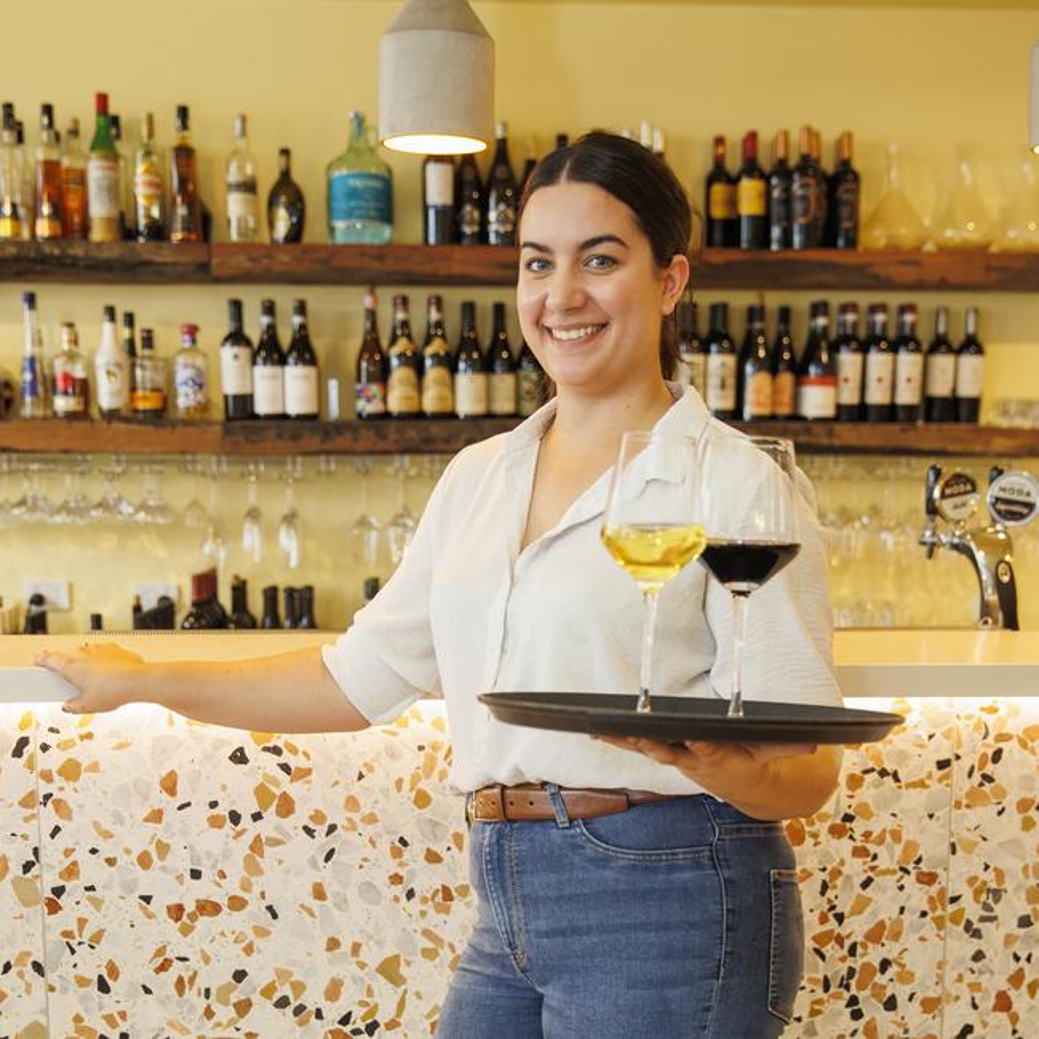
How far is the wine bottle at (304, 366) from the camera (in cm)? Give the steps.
Edge pixels: (301, 298), (301, 418)
Physical span ≈ 30.3 cm
Span in pixels = 418 - 298 = 120 px
Focal length ≈ 1340 px
Distance = focal length · physical span / span in pixels = 1340 · 30.3 / 120 = 338.4 cm
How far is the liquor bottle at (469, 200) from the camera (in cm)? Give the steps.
Edge pixels: (469, 155), (469, 245)
Physical span ≈ 23.2 cm
Span in pixels = 245 - 155 = 90 px
Distance = focal length · physical span / span in pixels = 1340 · 23.2 / 90 = 345.4 cm
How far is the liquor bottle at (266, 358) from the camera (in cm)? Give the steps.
Edge pixels: (269, 298), (268, 418)
Physical span ≈ 30.3 cm
Span in pixels = √((269 - 268)² + (418 - 298)²) = 120 px
Distance = focal length · physical span / span in pixels = 1340 · 30.3 / 120 = 338.4 cm
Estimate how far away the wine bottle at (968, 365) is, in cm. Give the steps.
Edge pixels: (972, 306), (968, 424)
Physical span ≈ 31.5 cm
Span in pixels = √((972 - 968)² + (424 - 306)²) = 118 px
Distance = focal length · physical span / span in pixels = 1340 · 31.5 / 118 = 357.7 cm
